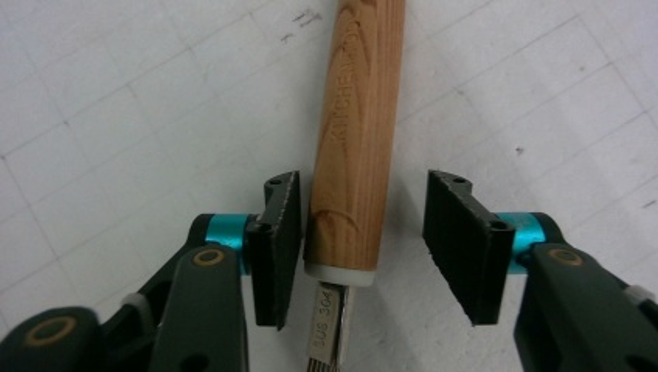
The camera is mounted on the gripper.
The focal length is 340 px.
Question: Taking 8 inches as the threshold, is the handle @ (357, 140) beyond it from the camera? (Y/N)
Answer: N

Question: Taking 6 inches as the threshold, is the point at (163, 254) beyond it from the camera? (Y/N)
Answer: N

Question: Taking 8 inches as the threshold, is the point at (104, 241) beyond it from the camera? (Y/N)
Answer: N

